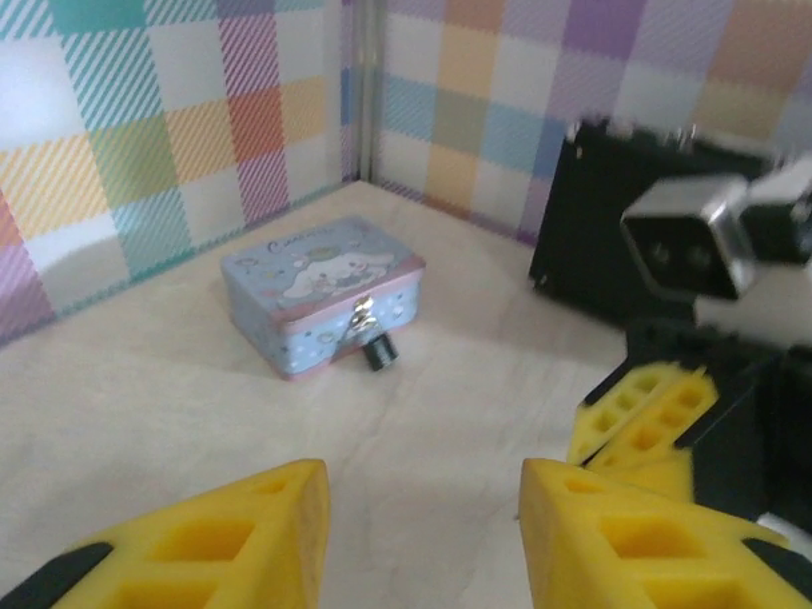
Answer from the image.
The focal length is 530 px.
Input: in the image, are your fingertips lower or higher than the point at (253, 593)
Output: higher
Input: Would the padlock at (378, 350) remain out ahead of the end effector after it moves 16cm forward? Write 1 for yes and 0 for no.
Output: 1
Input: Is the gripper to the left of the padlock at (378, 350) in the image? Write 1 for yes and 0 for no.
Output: 0
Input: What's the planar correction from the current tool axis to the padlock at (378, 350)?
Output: 4.0cm left / 20.5cm down
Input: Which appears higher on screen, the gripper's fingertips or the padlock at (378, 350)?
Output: the padlock at (378, 350)
